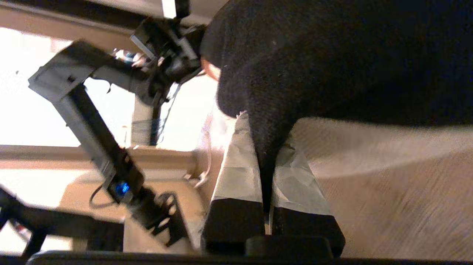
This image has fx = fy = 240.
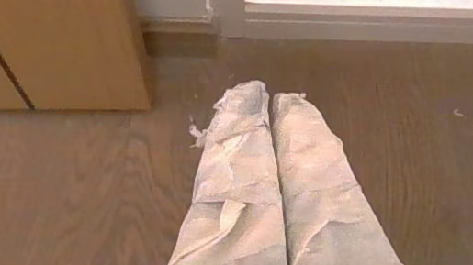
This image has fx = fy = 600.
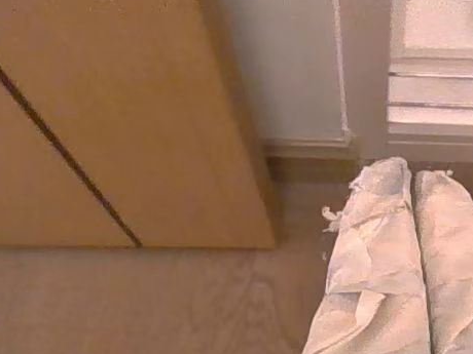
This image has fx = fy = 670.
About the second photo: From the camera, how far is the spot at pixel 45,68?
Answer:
About 67.5cm.
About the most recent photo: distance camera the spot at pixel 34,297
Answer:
It's about 79.4cm away.
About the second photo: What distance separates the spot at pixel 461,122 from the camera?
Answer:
Maybe 79.8cm.
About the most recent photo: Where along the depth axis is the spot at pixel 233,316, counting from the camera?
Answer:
Looks like 74.0cm.
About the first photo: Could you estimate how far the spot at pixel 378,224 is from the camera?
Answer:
51.3cm, roughly.
